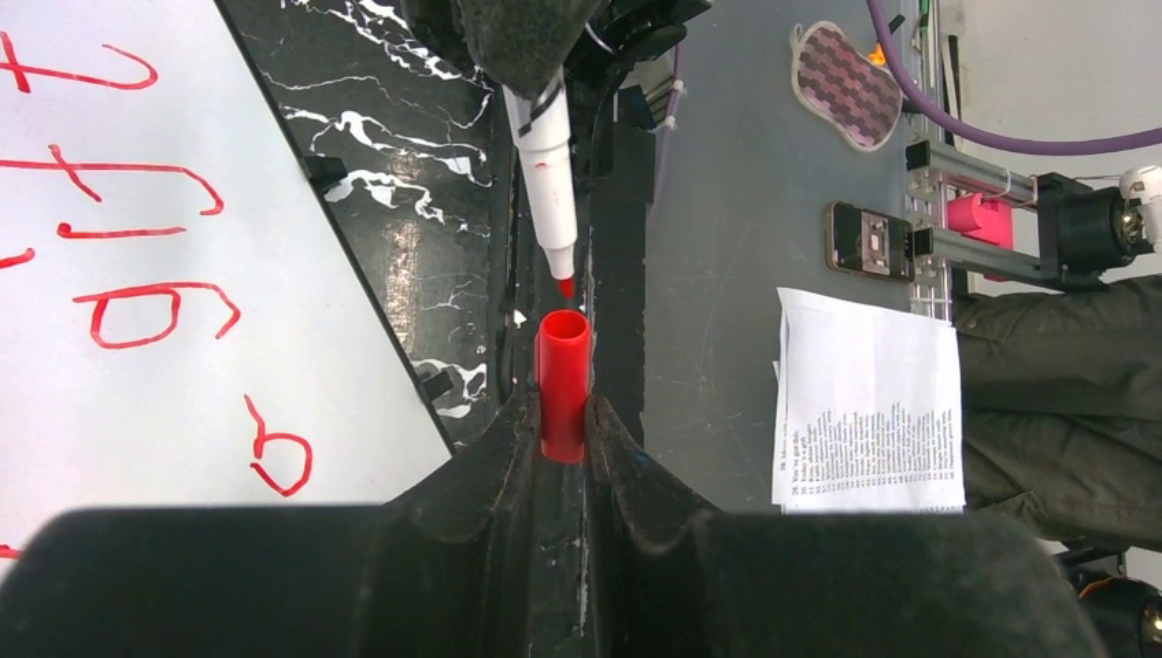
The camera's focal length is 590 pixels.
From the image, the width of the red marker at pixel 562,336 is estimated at 1.1 cm.
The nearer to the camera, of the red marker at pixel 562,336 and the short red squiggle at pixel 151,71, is the red marker.
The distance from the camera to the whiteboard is 26.6 cm.
